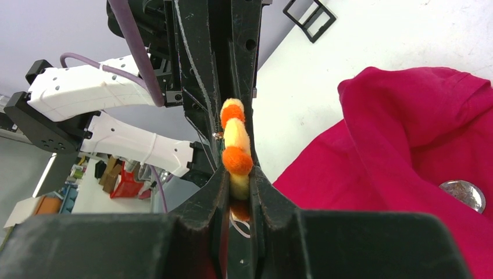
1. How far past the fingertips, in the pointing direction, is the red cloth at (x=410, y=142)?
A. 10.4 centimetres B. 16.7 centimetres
A
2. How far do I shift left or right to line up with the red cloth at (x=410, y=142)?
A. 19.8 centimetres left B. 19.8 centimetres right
B
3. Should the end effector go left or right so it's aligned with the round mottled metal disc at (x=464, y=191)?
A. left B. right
B
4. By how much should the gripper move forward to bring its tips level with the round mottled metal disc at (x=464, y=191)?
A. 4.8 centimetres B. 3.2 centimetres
A
